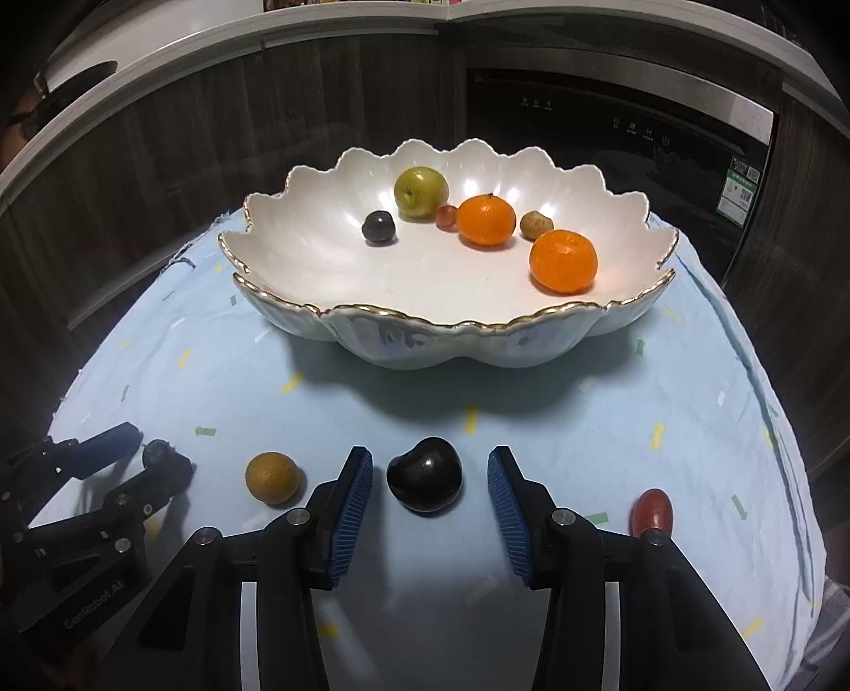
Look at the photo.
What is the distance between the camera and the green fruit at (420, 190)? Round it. 24cm
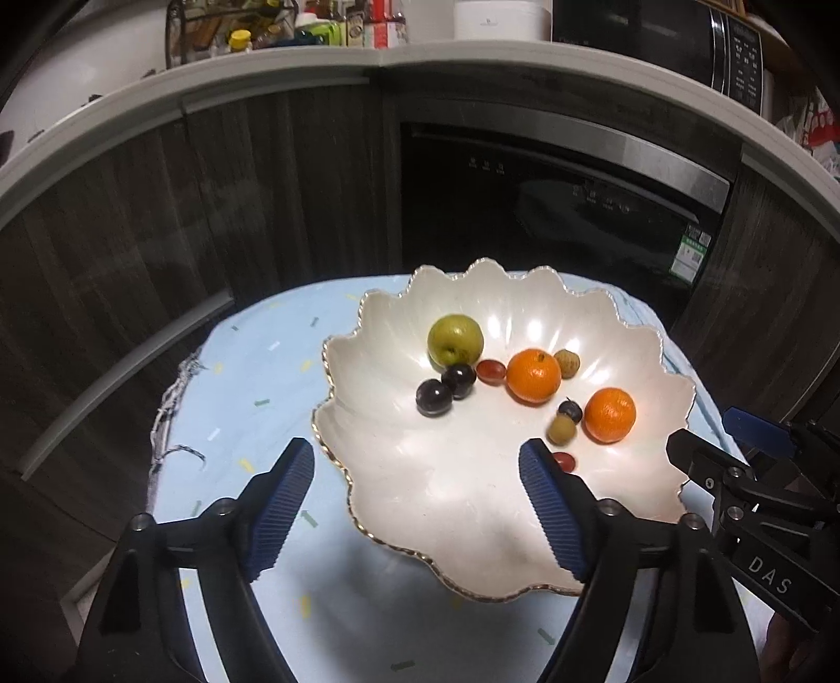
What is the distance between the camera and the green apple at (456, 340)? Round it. 26cm
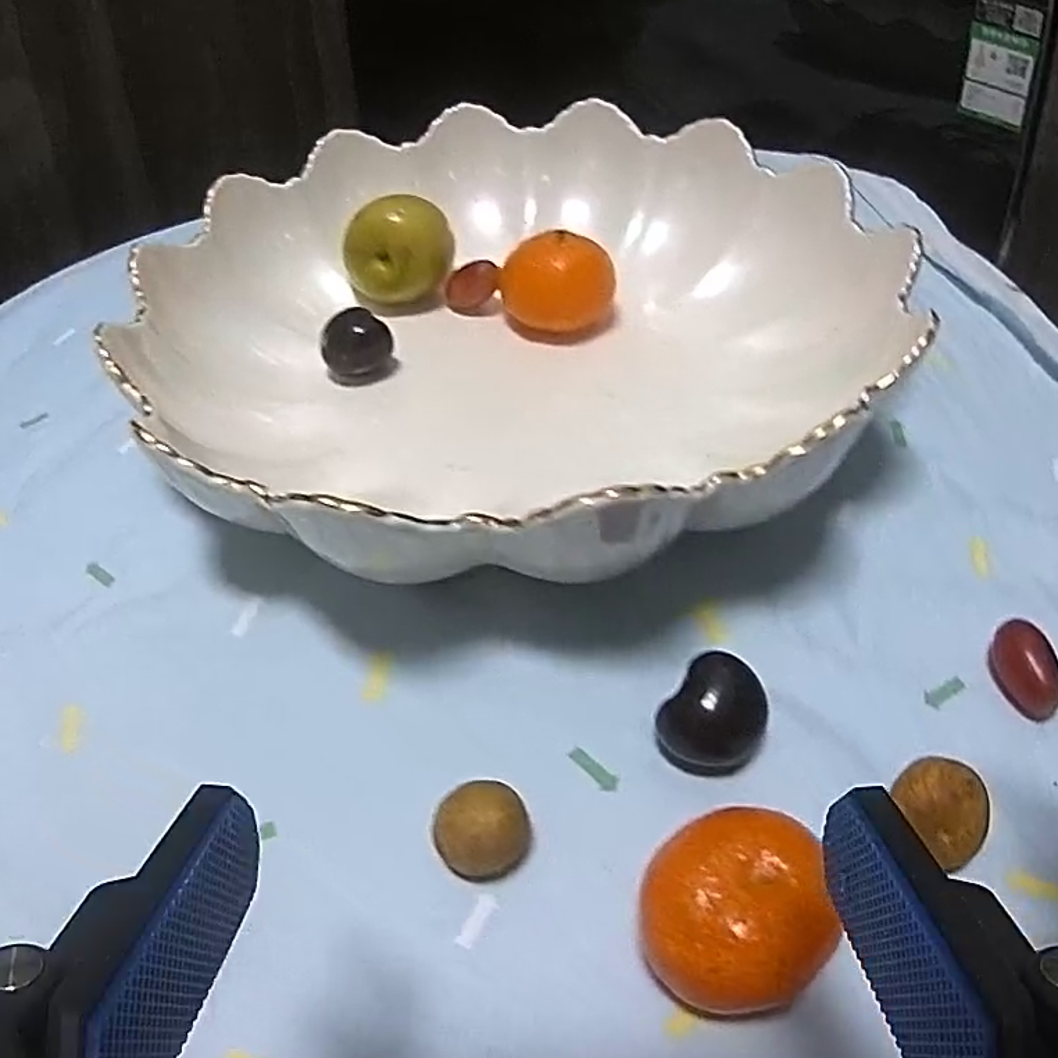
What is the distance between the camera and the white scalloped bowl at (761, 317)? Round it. 32cm
